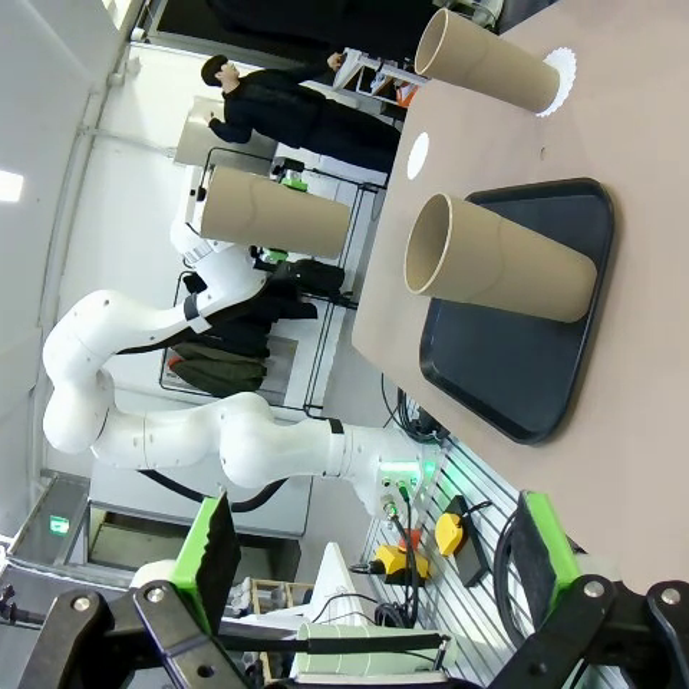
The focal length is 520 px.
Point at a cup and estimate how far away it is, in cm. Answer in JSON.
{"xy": [468, 254], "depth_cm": 38.1}
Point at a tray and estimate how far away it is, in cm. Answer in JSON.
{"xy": [507, 365], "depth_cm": 55.2}
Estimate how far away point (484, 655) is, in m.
0.685
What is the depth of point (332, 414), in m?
4.304
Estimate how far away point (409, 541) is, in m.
0.905
